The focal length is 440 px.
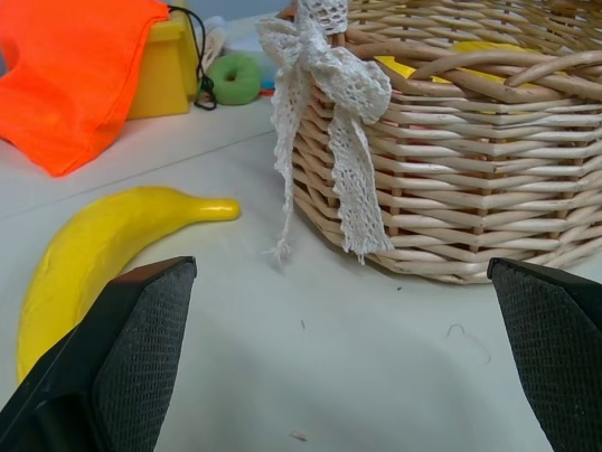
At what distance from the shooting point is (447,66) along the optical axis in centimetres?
15.5

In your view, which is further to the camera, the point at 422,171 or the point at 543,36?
the point at 543,36

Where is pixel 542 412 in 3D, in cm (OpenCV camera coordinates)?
(4.5, 3.5, 8.0)

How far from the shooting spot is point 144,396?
73mm

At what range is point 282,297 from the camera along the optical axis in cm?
20.1

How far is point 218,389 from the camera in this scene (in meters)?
0.162

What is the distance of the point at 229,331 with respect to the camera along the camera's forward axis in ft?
0.607

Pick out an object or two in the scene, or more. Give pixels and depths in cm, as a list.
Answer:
- curved yellow banana [90,257]: 18.5 cm

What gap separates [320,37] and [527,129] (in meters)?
0.084

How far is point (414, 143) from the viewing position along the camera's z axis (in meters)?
0.173

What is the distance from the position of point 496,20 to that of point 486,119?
17.8 cm

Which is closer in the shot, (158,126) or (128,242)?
(128,242)

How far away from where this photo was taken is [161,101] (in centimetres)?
37.9

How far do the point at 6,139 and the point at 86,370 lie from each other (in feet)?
1.135

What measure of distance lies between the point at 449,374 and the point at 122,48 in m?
0.318

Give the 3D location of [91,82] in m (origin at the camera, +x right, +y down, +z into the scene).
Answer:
(-0.153, -0.105, 0.326)

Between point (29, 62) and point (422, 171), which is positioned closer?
point (422, 171)

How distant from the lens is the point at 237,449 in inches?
5.63
